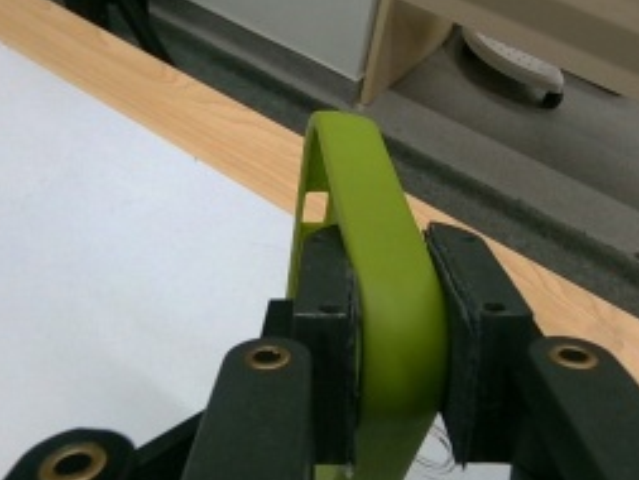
Can you tell how far the surface at (498, 183) is from the camera, in m? Reply in plain English. Looks like 1.44 m.
What's the camera's distance to the surface at (511, 21), in m? Reply in plain English. About 1.21 m.
the surface at (150, 223) further from lens than the surface at (165, 24) No
How much distance separates the camera from the surface at (556, 420), in m? Reply in plain English. About 0.06 m from the camera.
What's the depth to the surface at (274, 218), in m? Reply in plain English. Looks like 0.36 m.
Along the viewing direction, how far away is the surface at (544, 157), in m? Reply in plain English. Its depth is about 1.54 m.
Based on this photo, what's the distance between the surface at (165, 24) and the surface at (556, 420), in m? Reply in plain English. Straight line: 1.94 m.
